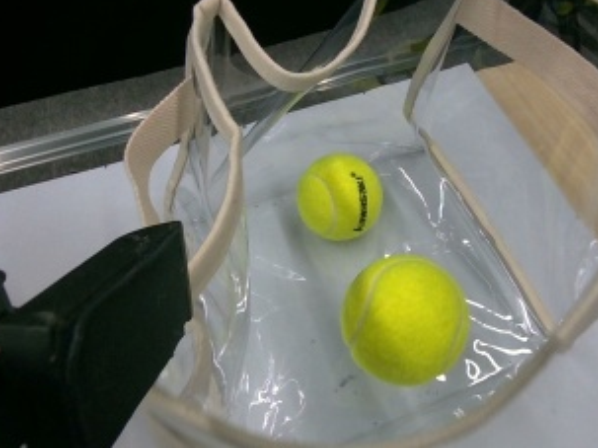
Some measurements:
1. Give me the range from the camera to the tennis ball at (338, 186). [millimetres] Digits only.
310
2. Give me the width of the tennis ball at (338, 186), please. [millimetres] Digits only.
62
